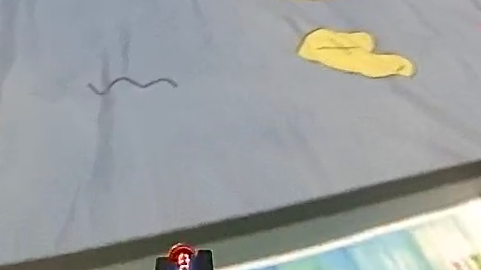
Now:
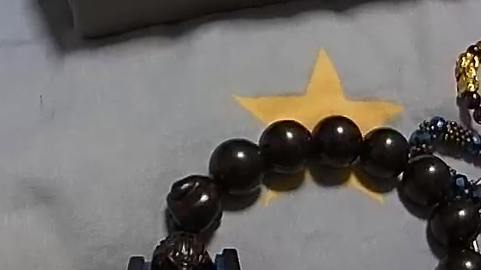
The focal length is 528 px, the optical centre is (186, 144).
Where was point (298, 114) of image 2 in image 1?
out of view
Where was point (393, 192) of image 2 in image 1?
out of view
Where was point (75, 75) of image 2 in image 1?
out of view
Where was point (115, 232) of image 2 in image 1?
out of view
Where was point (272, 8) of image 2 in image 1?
out of view
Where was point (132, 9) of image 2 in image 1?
out of view
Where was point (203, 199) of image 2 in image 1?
out of view
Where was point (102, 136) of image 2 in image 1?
out of view
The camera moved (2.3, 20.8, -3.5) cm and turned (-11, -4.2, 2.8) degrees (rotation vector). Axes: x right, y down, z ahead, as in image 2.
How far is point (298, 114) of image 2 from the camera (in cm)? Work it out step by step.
Match in image 1: out of view, so can't triangulate
Depth ≈ 14.9 cm
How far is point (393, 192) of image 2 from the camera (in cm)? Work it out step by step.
Match in image 1: out of view, so can't triangulate
Depth ≈ 14.0 cm
